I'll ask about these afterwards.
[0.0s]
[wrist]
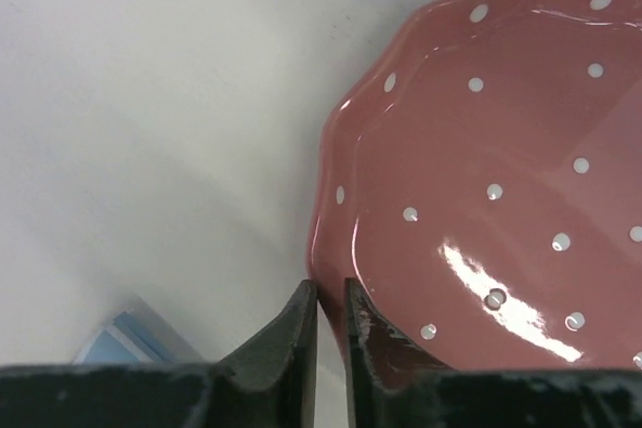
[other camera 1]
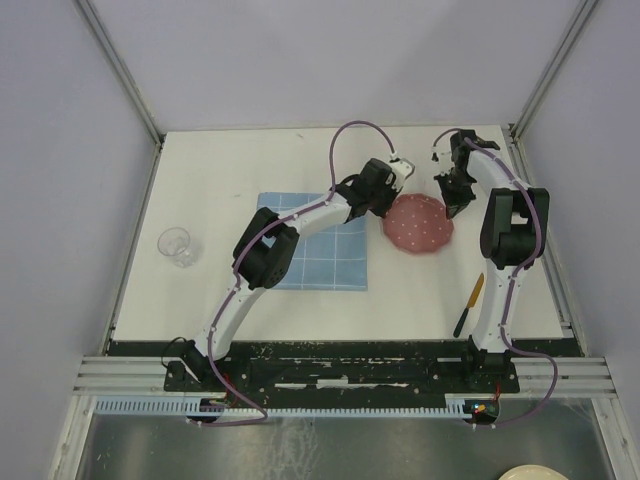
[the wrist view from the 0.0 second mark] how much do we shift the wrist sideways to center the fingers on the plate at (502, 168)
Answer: Right by 0.066 m.
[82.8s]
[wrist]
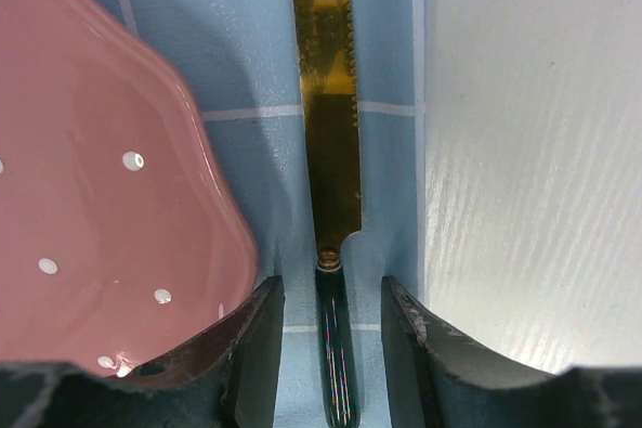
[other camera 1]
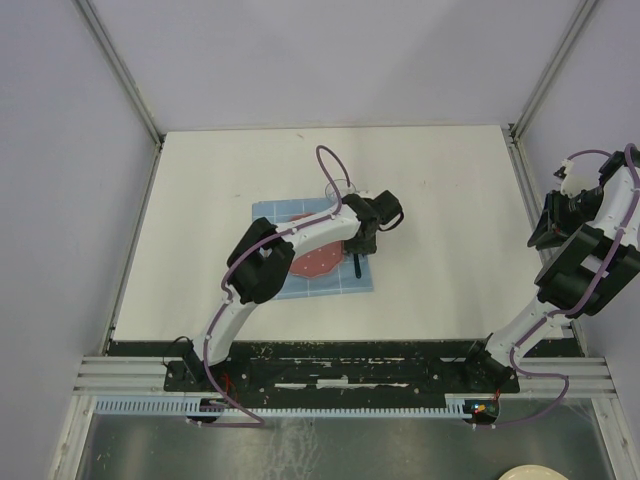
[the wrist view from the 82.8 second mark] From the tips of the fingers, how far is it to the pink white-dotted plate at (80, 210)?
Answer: 0.085 m.
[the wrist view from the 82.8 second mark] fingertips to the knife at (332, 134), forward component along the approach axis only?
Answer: 0.021 m.
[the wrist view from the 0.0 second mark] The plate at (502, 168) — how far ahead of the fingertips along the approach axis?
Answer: 0.040 m.
